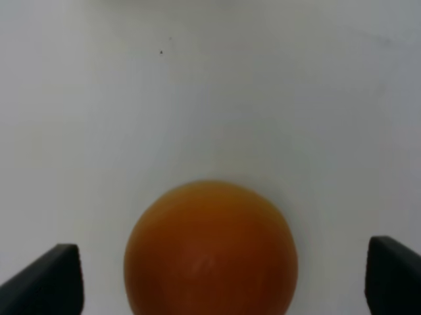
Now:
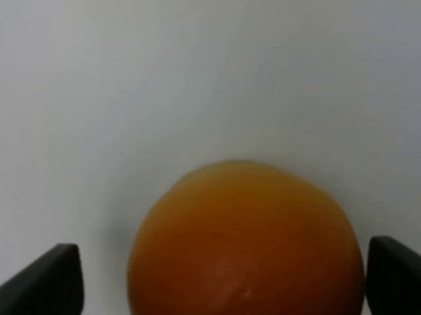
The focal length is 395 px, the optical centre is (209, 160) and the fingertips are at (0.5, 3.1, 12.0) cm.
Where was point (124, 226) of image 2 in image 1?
[119, 231]
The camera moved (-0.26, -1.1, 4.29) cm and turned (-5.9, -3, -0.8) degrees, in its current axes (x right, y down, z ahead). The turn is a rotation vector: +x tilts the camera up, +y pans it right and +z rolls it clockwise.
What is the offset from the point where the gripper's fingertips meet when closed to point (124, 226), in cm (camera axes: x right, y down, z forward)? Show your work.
Match in image 1: (119, 231)
Lens distortion: small
Without the rotation = (119, 231) rotated by (5.9, 3, 0.8) degrees = (141, 188)
Disparity in y = 188 - 226 = -38 px
Pixels from centre = 188 - 160 = 28 px
Depth = (focal length × move down - pixels from centre × move ahead) / disparity = (395 × (-1.1) - 28 × 4.29) / (-38) = (-434.5 - 120.12) / (-38) = -554.62 / (-38) = 14.6 cm
Right of the camera = (x - centre x) × depth / focal length = (124 - 209) × 14.6 / 395 = -3.1 cm
Down from the camera = (y - centre y) × depth / focal length = (226 - 160) × 14.6 / 395 = 2.4 cm
Offset = (right, down, depth) - fingertips = (-3.1, 2.4, 14.6) - (0.5, 3.1, 12.0) = (-3.6, -0.7, 2.6) cm
Between the fingers? no
